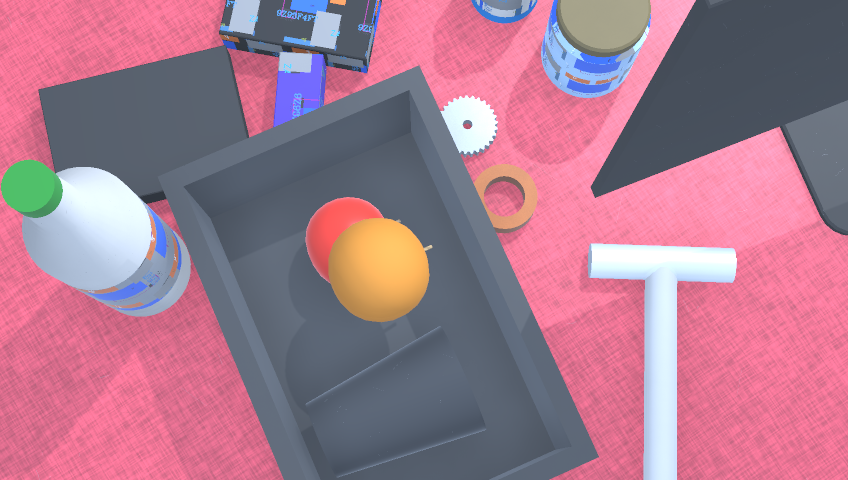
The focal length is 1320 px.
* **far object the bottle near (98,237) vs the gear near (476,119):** The gear
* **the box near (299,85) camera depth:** 1022 millimetres
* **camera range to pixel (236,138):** 1025 millimetres
